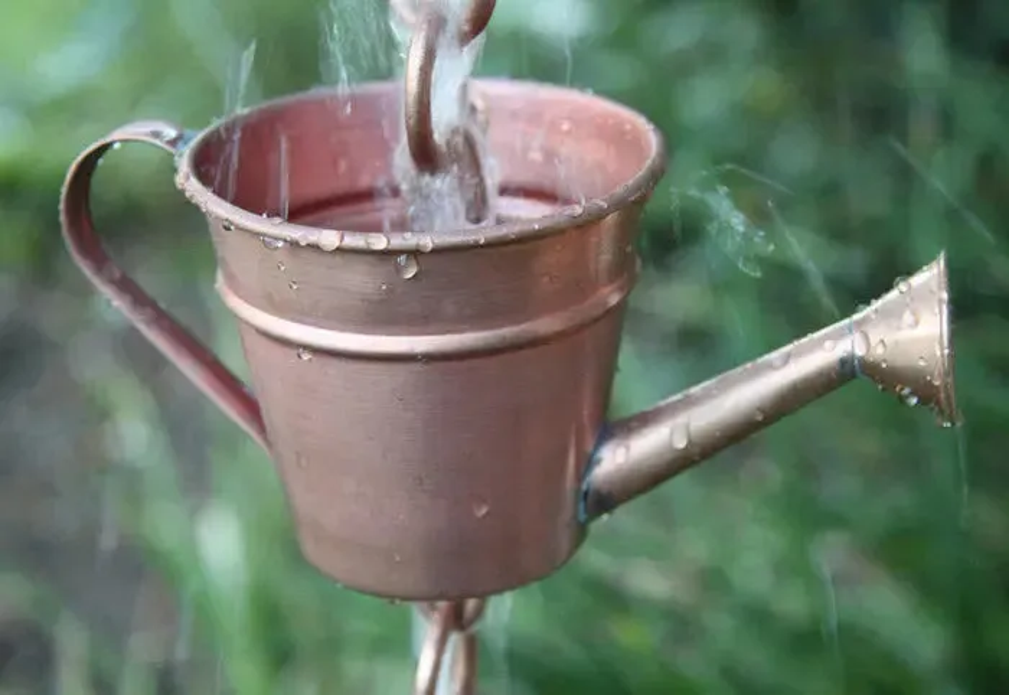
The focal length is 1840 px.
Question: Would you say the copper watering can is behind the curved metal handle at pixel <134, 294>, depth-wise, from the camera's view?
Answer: no

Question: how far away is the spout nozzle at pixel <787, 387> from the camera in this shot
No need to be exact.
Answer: 362 millimeters

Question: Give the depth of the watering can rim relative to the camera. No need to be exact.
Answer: 331 millimeters

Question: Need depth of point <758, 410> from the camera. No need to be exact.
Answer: 366 millimeters

